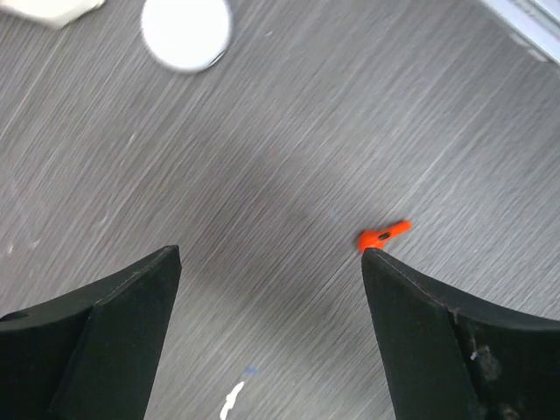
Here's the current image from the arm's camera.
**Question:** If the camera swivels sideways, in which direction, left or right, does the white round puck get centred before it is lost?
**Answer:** Left.

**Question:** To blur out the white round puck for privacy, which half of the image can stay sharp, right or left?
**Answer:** Right.

